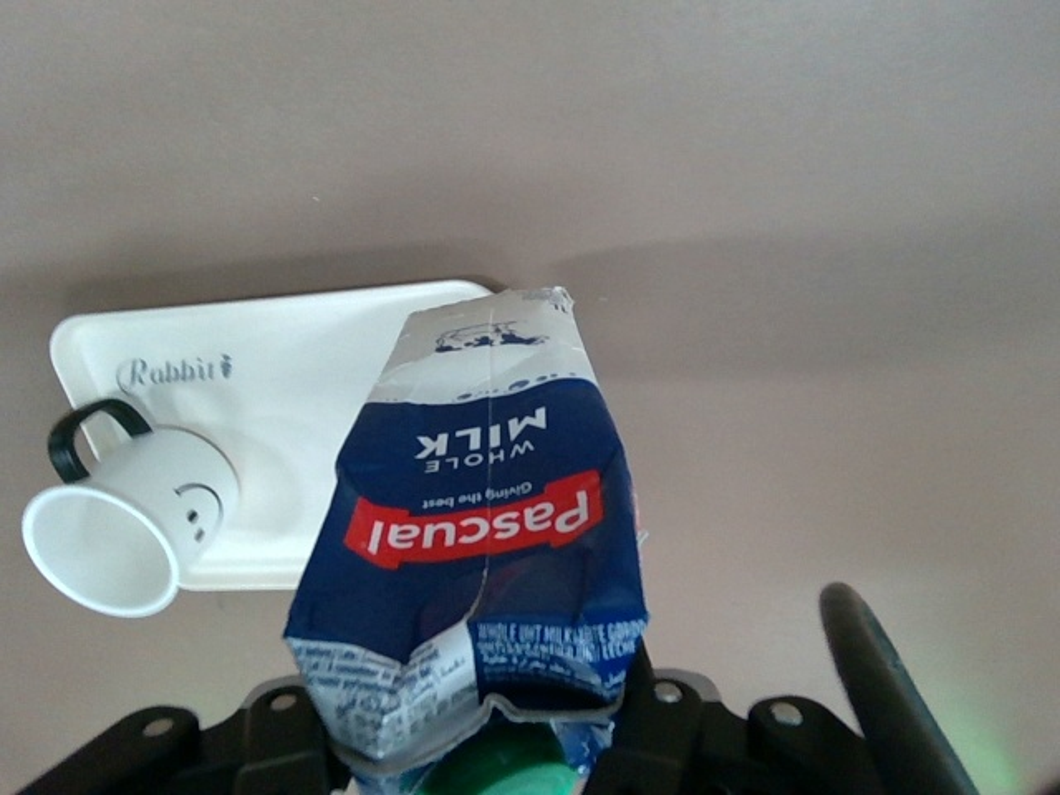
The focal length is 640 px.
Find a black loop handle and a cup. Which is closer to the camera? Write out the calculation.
Black loop handle: at (68, 464), depth ≈ 36.4 cm
Cup: at (111, 537), depth ≈ 41.4 cm
Compare the depths: 36.4 < 41.4
Answer: black loop handle
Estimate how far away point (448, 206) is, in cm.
36.0
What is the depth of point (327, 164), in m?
0.356
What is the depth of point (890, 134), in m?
0.324
